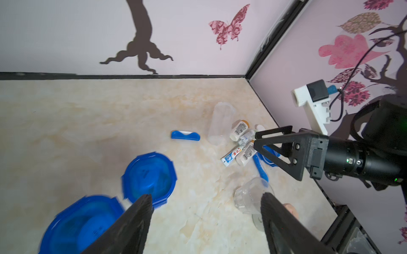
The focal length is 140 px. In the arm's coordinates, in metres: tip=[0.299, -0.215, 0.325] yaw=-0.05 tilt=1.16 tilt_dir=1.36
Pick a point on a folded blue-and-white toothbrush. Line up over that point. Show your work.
Folded blue-and-white toothbrush: at (185, 135)
Spot straight below the gripper: (158, 229)
Error right in the picture ≈ 0.039 m
Error up in the picture ≈ 0.238 m
Picture right, in the arm's axes = (cos(yaw), sin(yaw)) = (cos(-0.05), sin(-0.05)) = (0.999, -0.050)
Picture up, in the arm's axes = (-sin(yaw), cos(yaw)) = (0.050, 0.999)
Move = error right × picture right + error up × picture up = 0.039 × (0.999, -0.050) + 0.238 × (0.050, 0.999) = (0.051, 0.236) m
Target = tip + move = (0.299, -0.215) + (0.051, 0.236) = (0.350, 0.021) m
Length of the move = √(0.051² + 0.236²) = 0.241 m
Lined up before the move (within 0.02 m)? 0.241 ≥ 0.02, so no
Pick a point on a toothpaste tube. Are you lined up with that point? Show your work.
Toothpaste tube: at (231, 154)
Spot straight below the gripper: (158, 229)
Error right in the picture ≈ 0.207 m
Error up in the picture ≈ 0.203 m
Picture right, in the arm's axes = (cos(yaw), sin(yaw)) = (cos(-0.05), sin(-0.05)) = (0.999, -0.050)
Picture up, in the arm's axes = (-sin(yaw), cos(yaw)) = (0.050, 0.999)
Move = error right × picture right + error up × picture up = 0.207 × (0.999, -0.050) + 0.203 × (0.050, 0.999) = (0.217, 0.192) m
Target = tip + move = (0.299, -0.215) + (0.217, 0.192) = (0.516, -0.023) m
Length of the move = √(0.217² + 0.192²) = 0.290 m
Lined up (within 0.02 m)? 0.290 ≥ 0.02, so no
